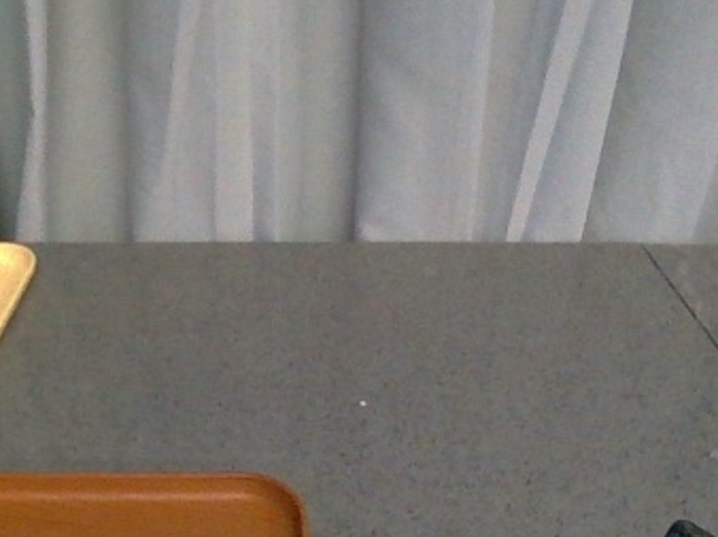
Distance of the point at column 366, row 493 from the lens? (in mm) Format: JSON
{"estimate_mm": 446}
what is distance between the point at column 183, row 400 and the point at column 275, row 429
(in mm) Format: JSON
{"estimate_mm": 63}
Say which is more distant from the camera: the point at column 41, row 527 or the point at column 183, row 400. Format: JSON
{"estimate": "point at column 183, row 400"}
